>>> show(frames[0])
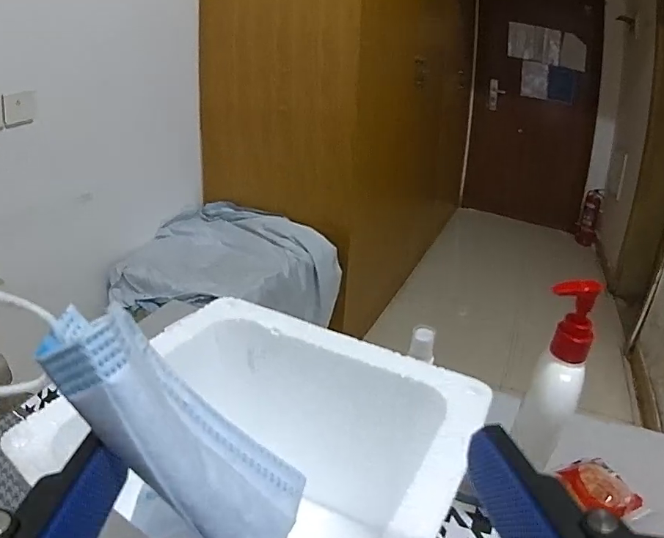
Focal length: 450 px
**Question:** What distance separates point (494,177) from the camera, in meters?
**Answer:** 3.53 m.

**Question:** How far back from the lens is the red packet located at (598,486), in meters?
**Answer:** 0.30 m.

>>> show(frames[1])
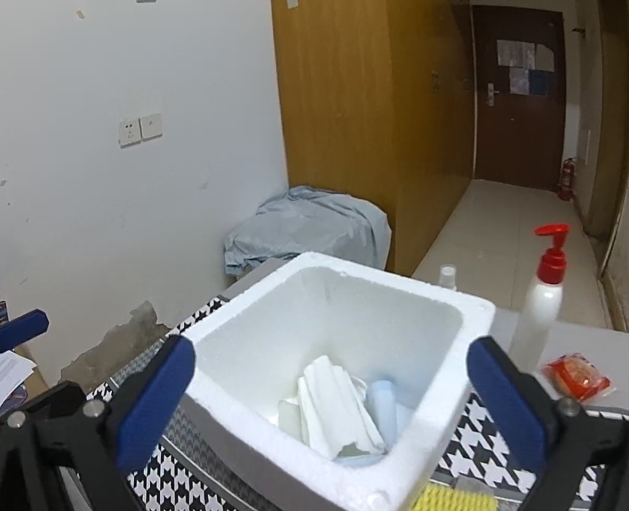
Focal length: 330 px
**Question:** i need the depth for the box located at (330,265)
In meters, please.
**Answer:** 0.28 m.

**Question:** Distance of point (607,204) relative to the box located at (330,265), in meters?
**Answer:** 2.73 m.

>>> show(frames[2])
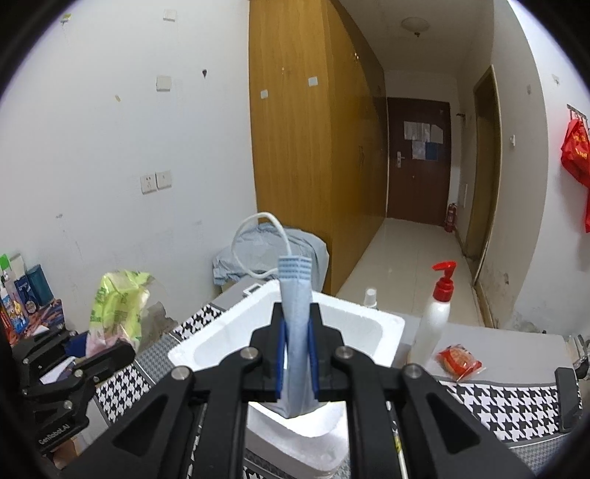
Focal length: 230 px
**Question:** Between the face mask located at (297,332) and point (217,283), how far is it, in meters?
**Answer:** 1.28 m.

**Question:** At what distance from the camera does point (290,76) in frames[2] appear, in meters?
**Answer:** 1.11 m.

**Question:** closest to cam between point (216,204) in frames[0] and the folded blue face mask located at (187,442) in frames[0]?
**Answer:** The folded blue face mask located at (187,442) in frames[0].

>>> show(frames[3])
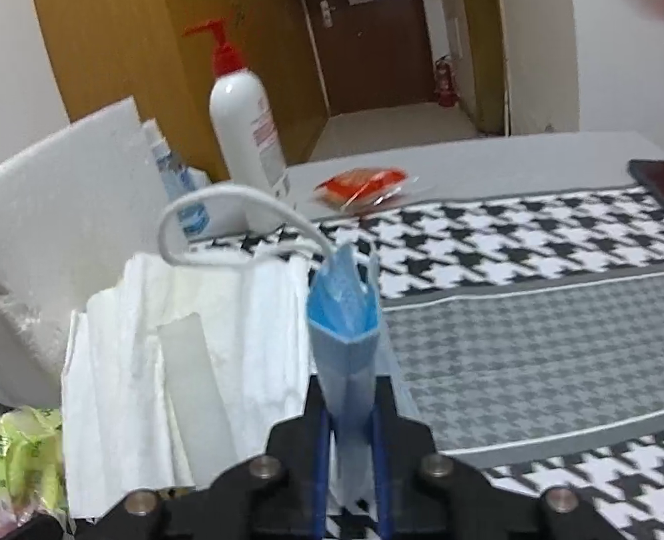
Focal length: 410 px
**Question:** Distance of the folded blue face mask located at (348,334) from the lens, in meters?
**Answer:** 0.09 m.

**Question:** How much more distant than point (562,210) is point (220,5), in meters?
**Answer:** 1.21 m.

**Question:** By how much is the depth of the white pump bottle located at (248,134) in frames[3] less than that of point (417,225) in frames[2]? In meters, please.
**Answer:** 2.89 m.

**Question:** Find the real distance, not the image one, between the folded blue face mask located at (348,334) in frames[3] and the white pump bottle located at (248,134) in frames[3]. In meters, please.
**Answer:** 0.28 m.

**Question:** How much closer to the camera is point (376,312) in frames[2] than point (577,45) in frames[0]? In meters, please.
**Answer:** 2.60 m.

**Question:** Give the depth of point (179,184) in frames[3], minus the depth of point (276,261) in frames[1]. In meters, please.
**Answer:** -0.25 m.

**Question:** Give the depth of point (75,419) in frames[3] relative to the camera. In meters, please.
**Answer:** 0.15 m.

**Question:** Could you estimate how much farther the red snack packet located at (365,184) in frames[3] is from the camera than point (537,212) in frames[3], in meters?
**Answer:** 0.05 m.

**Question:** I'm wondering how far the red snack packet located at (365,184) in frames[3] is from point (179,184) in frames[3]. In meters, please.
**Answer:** 0.19 m.

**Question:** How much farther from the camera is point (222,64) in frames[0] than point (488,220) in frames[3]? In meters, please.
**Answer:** 1.08 m.

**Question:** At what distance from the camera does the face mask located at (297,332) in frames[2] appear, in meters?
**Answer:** 0.10 m.

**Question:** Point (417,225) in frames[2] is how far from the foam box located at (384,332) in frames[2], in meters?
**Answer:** 3.57 m.

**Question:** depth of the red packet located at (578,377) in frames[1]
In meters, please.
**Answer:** 0.26 m.

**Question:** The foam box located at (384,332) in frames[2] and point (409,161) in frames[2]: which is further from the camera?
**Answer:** Point (409,161) in frames[2].

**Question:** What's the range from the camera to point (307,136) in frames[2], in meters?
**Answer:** 1.24 m.

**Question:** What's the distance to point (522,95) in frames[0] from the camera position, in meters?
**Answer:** 3.18 m.

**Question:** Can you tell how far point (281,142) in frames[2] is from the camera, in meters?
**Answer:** 1.34 m.

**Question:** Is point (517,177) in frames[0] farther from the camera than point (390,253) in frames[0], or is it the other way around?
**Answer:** Point (517,177) in frames[0].

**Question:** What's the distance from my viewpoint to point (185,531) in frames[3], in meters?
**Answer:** 0.06 m.

